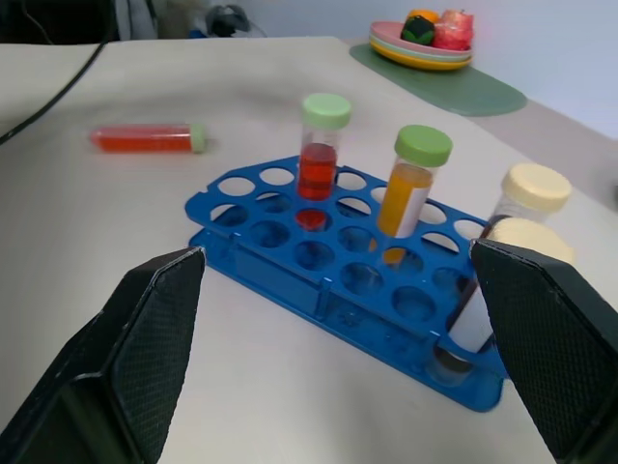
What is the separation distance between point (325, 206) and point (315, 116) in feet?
0.227

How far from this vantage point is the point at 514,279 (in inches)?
3.22

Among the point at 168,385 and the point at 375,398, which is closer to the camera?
the point at 168,385

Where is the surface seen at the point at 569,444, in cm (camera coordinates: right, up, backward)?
(4.6, -3.7, -6.5)

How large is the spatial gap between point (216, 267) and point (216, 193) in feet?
0.180

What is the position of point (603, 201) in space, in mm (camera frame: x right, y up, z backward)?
(334, 35, -419)

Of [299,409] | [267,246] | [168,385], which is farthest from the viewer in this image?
[267,246]

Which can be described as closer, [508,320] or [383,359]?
[508,320]

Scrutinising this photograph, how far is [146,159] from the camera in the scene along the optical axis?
378 millimetres

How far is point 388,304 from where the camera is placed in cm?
22.1

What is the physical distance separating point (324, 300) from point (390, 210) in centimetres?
7.6

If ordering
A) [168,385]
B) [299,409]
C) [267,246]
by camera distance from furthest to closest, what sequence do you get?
[267,246] > [299,409] > [168,385]

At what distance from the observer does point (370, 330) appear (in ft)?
0.836

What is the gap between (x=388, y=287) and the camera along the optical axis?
23.1 centimetres

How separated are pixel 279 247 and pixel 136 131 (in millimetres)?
223

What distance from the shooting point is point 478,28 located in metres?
0.679

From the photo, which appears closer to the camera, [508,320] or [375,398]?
[508,320]

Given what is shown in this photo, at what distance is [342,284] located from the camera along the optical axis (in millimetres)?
231

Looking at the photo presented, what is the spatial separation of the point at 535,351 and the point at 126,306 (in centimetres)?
7.8

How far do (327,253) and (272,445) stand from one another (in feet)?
0.385

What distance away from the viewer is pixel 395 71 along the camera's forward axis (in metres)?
0.652

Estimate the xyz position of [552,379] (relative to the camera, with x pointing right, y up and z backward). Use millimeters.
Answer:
(46, -27, -69)

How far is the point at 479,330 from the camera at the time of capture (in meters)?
0.192
